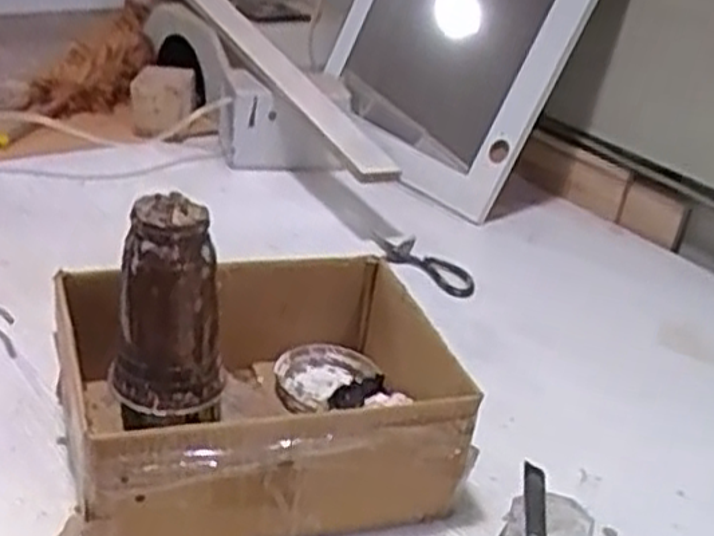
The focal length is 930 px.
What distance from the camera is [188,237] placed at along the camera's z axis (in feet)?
2.302

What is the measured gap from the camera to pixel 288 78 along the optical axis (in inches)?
65.04

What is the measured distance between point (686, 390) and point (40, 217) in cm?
92.8

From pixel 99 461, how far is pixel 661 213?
3.812ft

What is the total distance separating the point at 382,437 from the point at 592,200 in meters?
1.013

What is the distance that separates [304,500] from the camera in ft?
2.388

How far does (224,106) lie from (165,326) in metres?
1.072

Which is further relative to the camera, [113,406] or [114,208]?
[114,208]

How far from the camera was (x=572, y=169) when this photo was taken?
67.74 inches

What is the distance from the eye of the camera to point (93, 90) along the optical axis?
182.3 cm

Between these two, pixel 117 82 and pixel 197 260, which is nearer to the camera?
pixel 197 260

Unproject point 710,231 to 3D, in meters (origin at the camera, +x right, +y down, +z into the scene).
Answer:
(0.539, -0.052, 1.460)

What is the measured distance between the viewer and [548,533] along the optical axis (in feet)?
2.289

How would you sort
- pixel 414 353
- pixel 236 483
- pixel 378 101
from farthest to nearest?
pixel 378 101 > pixel 414 353 > pixel 236 483

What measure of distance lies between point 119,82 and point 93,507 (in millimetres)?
1392

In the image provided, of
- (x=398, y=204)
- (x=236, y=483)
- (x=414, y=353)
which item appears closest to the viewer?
(x=236, y=483)

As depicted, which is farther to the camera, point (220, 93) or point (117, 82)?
point (117, 82)

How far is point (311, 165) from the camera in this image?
1546 millimetres

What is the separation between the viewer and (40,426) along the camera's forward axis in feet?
2.819

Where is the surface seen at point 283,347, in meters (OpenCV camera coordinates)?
(-0.077, 0.084, 0.962)

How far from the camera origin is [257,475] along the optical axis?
27.33 inches

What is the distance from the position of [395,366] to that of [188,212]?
1.001 ft

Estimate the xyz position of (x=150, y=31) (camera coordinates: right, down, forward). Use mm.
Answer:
(-439, -493, 2036)
